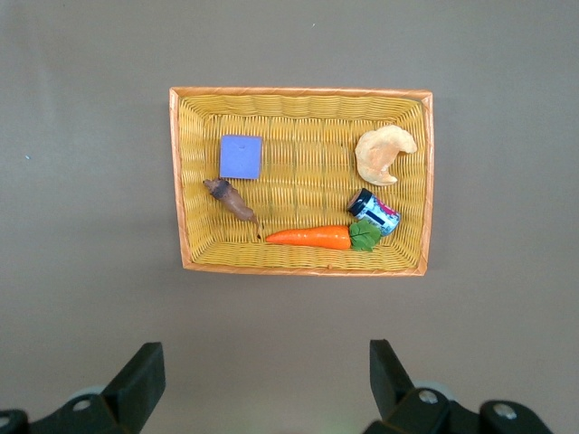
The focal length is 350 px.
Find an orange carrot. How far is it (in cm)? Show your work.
Location: (330, 237)
Opposite edges: (267, 237), (349, 237)
Span in pixels = 349 - 267 = 82 px
Physical span ≈ 13.9 cm
Depth = focal length · physical span / span in pixels = 350 · 13.9 / 82 = 59.3 cm
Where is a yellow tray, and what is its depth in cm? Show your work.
Location: (310, 128)
Opposite edges: (175, 180), (432, 183)
Span in pixels = √((432 - 175)² + (183 - 180)²) = 257 px
Physical span ≈ 39.3 cm
Depth = focal length · physical span / span in pixels = 350 · 39.3 / 257 = 53.5 cm
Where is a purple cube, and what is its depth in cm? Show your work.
Location: (240, 160)
Opposite edges: (239, 178), (241, 136)
Span in pixels = √((241 - 239)² + (178 - 136)²) = 42 px
Physical span ≈ 6.4 cm
Depth = focal length · physical span / span in pixels = 350 · 6.4 / 42 = 53.3 cm
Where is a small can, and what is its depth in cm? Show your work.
Location: (365, 205)
Opposite edges: (352, 196), (393, 228)
Span in pixels = √((393 - 352)² + (228 - 196)²) = 52 px
Physical span ≈ 8.2 cm
Depth = focal length · physical span / span in pixels = 350 · 8.2 / 52 = 55.2 cm
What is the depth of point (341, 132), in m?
0.58
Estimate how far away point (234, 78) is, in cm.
57.4
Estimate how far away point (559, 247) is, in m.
0.60
